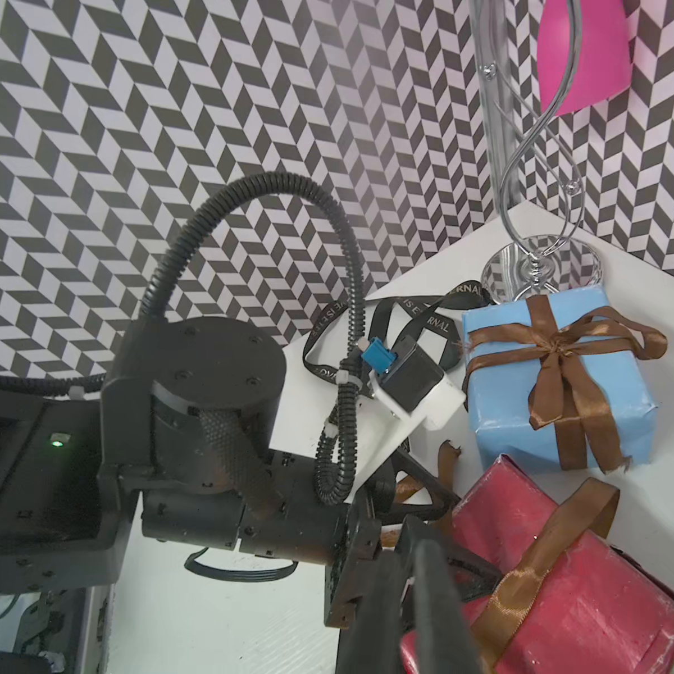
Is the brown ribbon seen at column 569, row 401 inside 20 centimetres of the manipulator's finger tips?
No
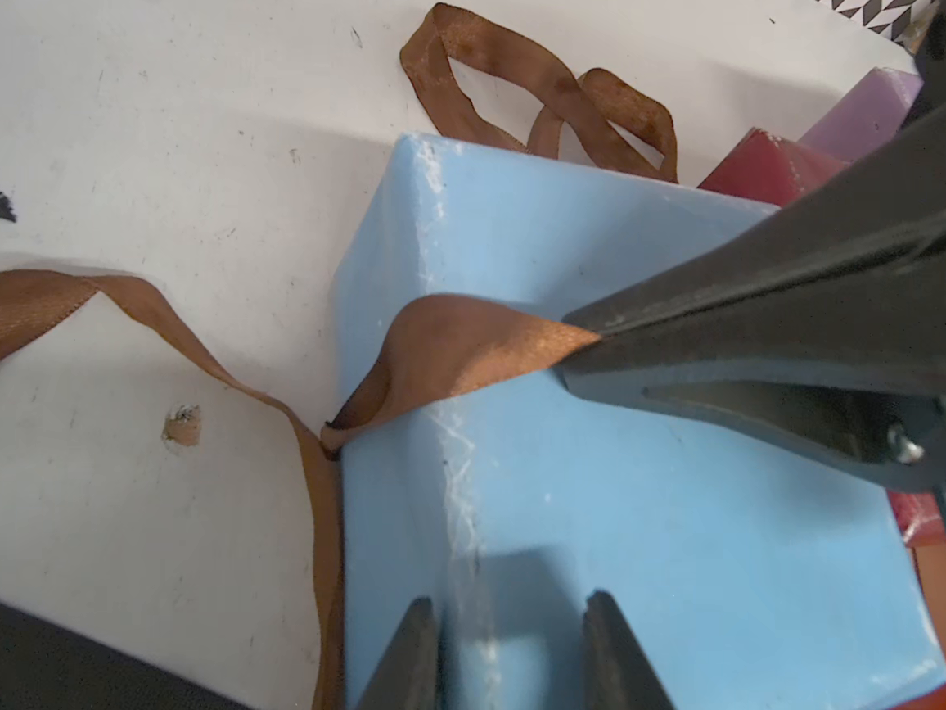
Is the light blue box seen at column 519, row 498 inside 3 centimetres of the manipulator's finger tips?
Yes
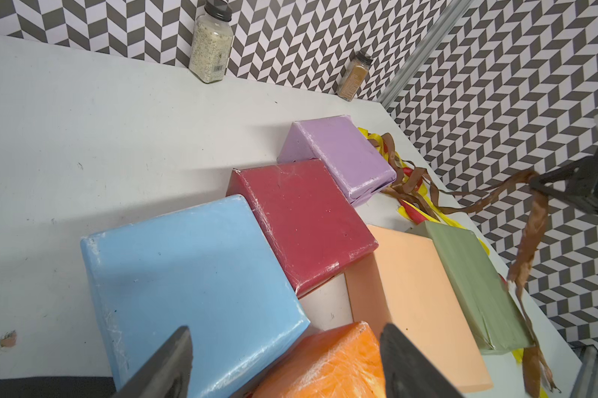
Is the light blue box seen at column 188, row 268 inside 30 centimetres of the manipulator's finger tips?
Yes
